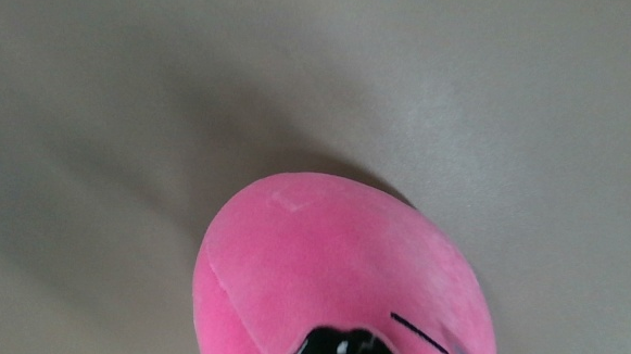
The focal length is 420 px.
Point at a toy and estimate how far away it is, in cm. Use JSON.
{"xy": [333, 298], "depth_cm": 16.2}
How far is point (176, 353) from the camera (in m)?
0.327
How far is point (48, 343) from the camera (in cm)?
32.8
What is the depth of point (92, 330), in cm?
32.4
